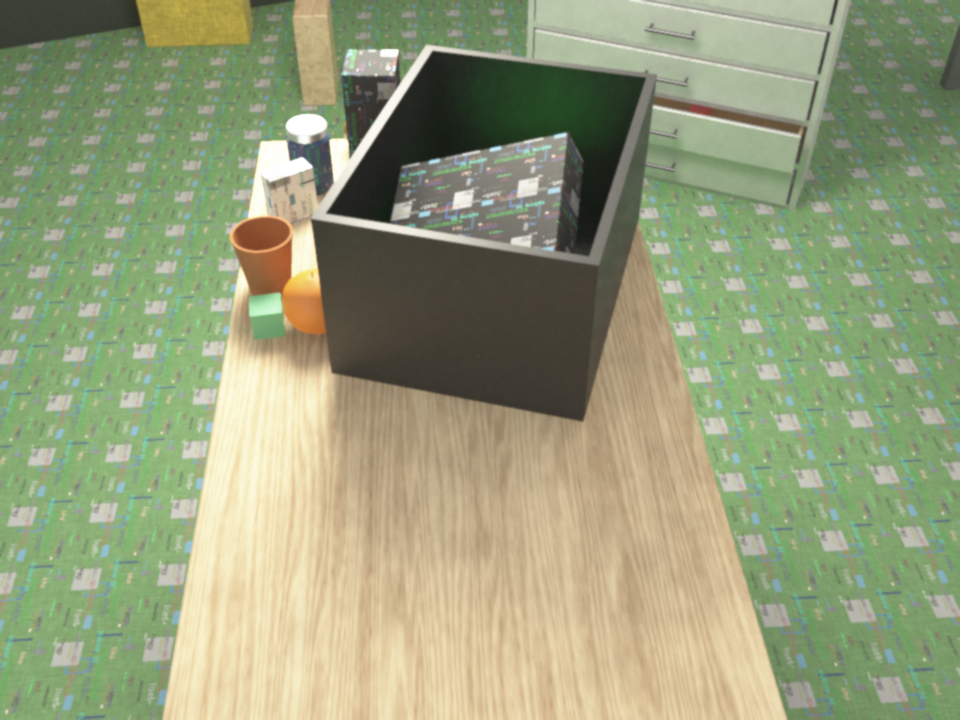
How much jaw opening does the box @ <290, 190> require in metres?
I'd say 0.07 meters.
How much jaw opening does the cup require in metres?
I'd say 0.06 meters.
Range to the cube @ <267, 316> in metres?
1.24 meters, roughly.
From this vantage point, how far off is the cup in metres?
Estimated at 1.27 meters.
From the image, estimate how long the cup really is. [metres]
I'd put the cup at 0.10 meters.
